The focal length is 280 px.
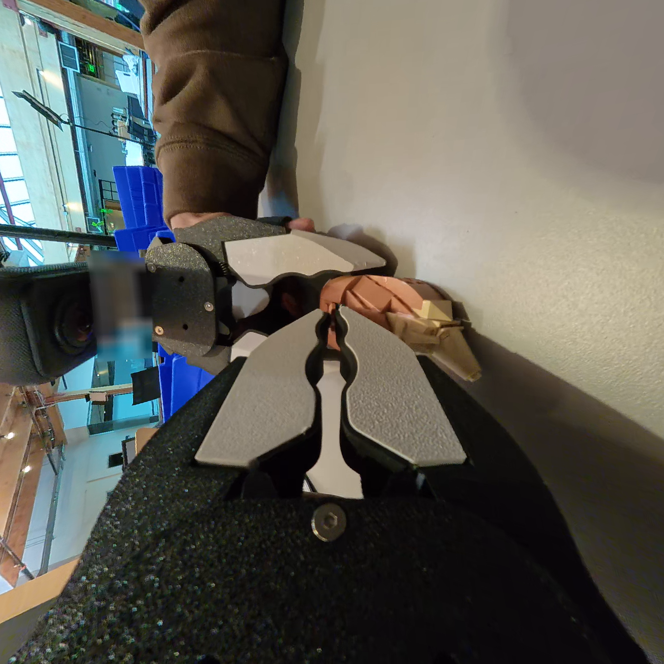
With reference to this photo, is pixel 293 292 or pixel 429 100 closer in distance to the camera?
pixel 429 100

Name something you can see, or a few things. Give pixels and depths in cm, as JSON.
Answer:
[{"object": "model", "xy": [374, 298], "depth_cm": 14.1}]

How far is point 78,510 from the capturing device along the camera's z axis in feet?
16.05

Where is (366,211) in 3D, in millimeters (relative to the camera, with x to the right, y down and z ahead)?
(22, -78, 179)

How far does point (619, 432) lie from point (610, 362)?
0.02 metres

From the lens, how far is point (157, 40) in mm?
204

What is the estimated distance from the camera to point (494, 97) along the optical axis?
113 mm

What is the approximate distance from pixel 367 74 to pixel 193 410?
0.21 metres

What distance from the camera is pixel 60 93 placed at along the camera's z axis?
176.33 inches

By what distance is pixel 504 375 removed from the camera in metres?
0.12

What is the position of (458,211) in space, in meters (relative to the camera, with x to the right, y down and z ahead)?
(0.058, -0.055, 0.128)

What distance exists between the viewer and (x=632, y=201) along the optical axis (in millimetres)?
83

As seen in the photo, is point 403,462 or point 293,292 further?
point 293,292

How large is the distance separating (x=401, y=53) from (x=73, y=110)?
7.14 meters

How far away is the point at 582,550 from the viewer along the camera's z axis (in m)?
0.10

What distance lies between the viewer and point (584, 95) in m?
0.09

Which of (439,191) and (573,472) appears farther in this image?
(439,191)

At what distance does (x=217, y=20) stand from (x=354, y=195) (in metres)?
0.17
